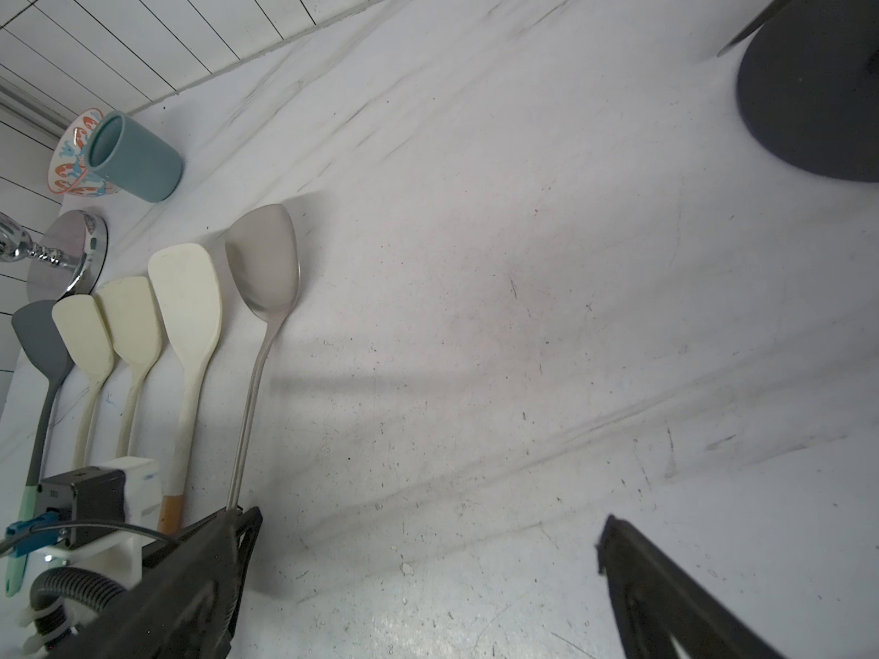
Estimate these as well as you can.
Query: What is the forward (approach-axis) distance from the jaw tips to the light wooden handle near <166, 520>?
Result: Still 16.3 cm.
Query: How far is the spatula near <184, 280> from my fingertips?
Result: Something like 37.2 cm.
Query: Left/right offset of the light wooden handle near <166, 520> with respect to the end effector?
Result: Estimate: 23.3 cm to the left.
